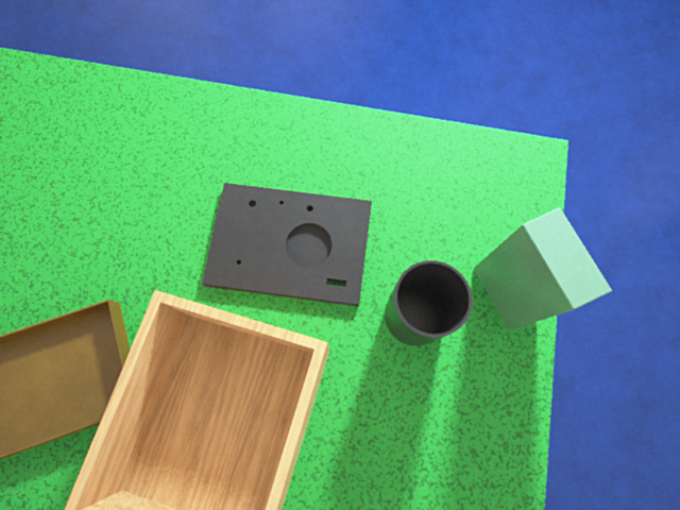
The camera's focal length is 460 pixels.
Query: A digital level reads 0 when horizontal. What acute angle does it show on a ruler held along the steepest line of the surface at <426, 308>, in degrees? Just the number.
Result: 0
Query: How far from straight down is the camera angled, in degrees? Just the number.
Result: 16
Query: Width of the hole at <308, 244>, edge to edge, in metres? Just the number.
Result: 0.053
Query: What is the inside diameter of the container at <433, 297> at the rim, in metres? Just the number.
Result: 0.064
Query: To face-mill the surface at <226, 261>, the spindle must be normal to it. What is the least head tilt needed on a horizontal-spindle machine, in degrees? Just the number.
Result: 90
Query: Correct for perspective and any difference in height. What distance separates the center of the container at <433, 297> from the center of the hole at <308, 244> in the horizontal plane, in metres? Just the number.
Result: 0.143
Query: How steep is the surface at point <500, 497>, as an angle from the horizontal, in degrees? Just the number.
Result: 0
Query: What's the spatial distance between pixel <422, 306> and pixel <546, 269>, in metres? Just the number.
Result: 0.163
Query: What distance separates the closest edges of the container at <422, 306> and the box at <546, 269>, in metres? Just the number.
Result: 0.051
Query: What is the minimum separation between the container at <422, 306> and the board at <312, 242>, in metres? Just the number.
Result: 0.029
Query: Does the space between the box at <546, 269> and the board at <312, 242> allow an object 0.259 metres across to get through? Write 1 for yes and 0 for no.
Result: 0
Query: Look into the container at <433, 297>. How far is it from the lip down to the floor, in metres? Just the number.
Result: 0.104
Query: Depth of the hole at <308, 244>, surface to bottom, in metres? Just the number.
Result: 0.009
